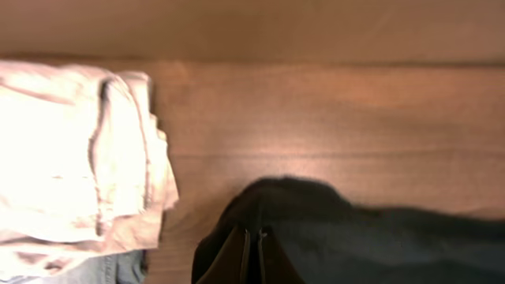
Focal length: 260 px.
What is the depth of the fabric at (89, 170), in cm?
33.5
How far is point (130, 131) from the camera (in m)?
0.339
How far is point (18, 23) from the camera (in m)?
0.319
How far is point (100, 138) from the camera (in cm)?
32.9
